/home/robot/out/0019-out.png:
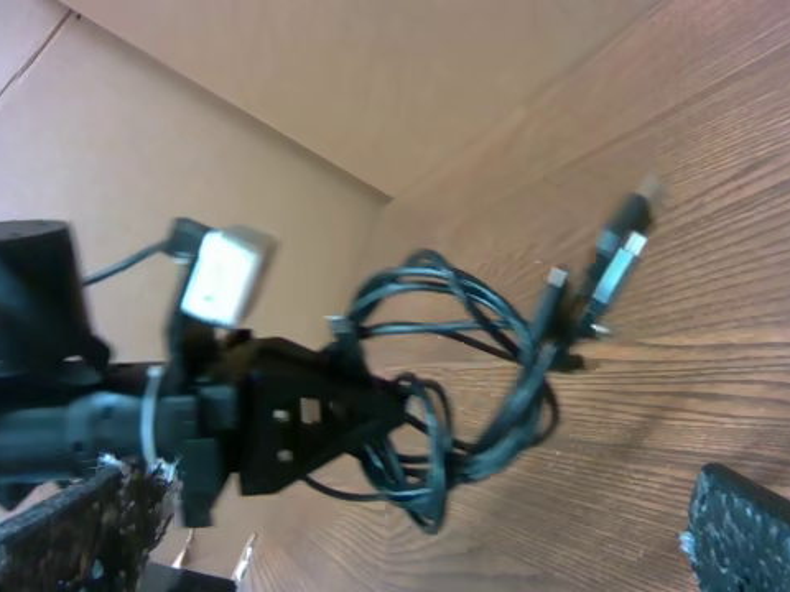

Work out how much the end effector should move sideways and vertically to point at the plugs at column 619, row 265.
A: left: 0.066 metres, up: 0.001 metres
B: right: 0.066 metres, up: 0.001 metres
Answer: B
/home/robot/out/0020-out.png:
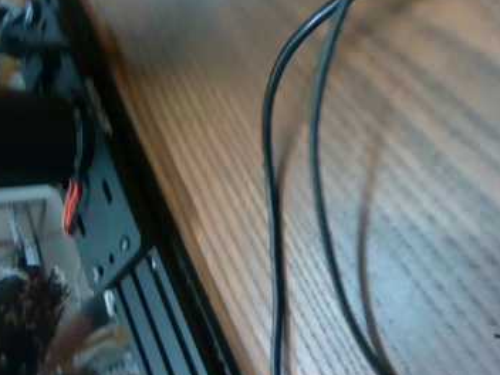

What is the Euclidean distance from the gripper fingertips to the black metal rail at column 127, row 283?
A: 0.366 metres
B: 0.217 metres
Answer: B
